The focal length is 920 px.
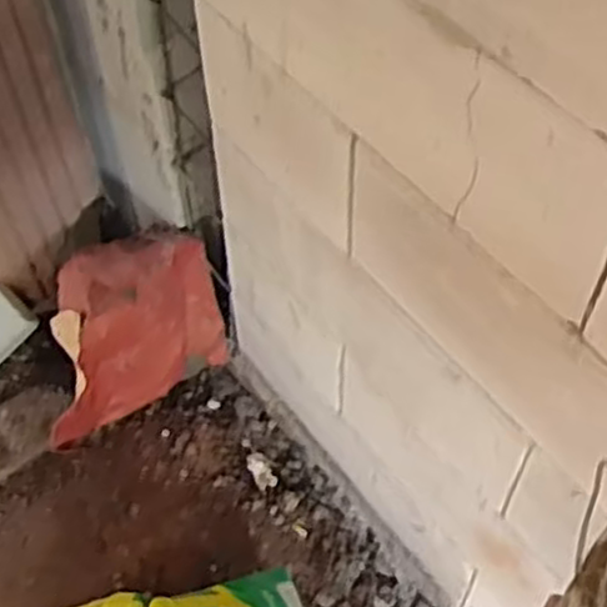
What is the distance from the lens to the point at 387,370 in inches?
48.12

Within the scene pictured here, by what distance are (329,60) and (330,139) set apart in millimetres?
108

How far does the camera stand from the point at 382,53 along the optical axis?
0.821 metres

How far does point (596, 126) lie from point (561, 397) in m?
0.313

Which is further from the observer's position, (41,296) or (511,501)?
(41,296)

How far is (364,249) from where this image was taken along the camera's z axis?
3.539 ft

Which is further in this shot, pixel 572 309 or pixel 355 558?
pixel 355 558

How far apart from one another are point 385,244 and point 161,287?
69.4 cm

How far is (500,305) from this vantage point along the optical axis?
2.928 feet

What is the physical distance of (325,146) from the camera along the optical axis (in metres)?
1.023

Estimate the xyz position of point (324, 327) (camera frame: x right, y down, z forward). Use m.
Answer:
(0.029, 0.035, 1.334)

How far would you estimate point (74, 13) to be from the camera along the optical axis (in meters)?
1.587

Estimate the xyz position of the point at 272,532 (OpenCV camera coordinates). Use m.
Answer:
(-0.055, 0.406, 1.633)

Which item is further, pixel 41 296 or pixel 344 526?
pixel 41 296

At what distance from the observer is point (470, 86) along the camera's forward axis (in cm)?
74.8

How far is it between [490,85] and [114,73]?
3.052 ft

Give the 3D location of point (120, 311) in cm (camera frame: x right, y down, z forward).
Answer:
(-31.7, 1.4, 157.8)

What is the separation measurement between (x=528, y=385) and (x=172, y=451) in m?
0.921

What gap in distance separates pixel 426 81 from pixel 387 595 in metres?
1.039

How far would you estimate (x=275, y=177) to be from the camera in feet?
3.929

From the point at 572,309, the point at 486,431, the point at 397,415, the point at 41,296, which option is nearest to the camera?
the point at 572,309

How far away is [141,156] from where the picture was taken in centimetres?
172.3

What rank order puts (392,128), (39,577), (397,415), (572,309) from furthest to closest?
(39,577)
(397,415)
(392,128)
(572,309)
